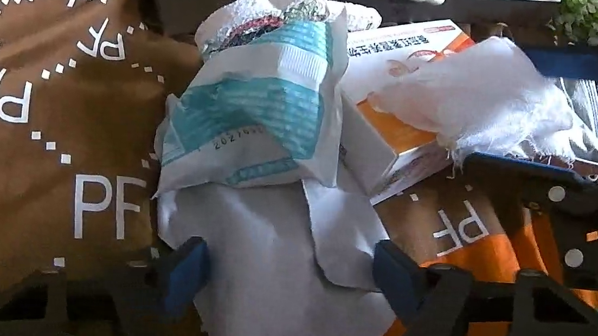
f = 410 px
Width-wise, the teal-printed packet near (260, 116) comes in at 7.3 cm.
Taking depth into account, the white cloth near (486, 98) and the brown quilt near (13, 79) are 21.0 cm apart.
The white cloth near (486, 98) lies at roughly 15.7 cm from the camera.
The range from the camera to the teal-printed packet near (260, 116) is 14.8 cm.
